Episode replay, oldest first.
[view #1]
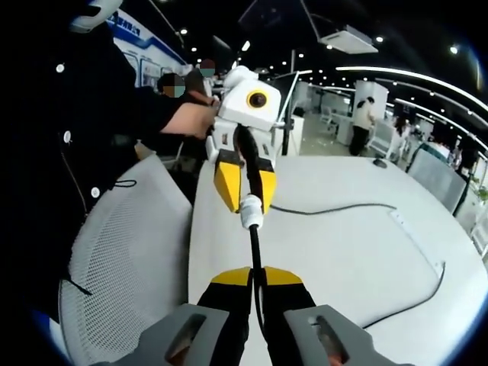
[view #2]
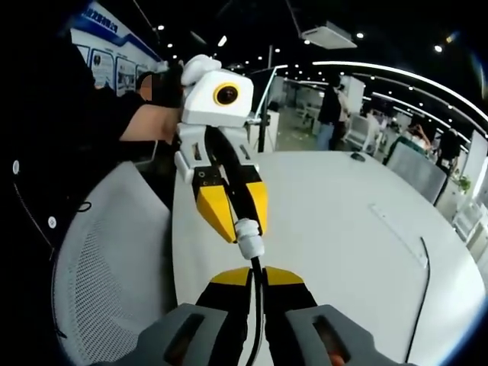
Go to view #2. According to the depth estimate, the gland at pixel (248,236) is 120 mm from the camera.
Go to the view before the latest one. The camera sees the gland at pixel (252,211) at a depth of 137 mm.
